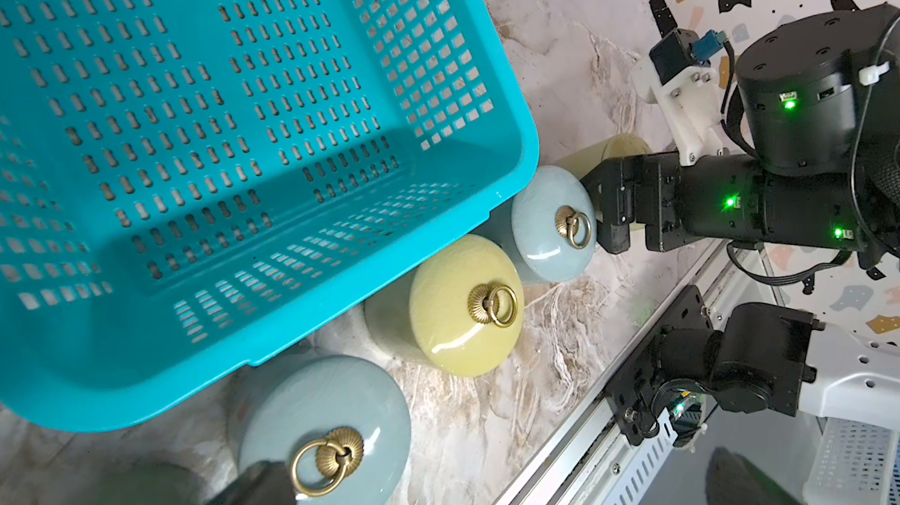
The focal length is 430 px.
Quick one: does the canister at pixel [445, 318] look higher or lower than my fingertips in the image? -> higher
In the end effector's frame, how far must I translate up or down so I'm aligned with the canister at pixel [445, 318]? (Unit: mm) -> down 65
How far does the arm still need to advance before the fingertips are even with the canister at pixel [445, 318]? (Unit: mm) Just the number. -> 137
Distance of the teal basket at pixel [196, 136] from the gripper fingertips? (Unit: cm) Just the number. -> 26.5
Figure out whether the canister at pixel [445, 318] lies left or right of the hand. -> left
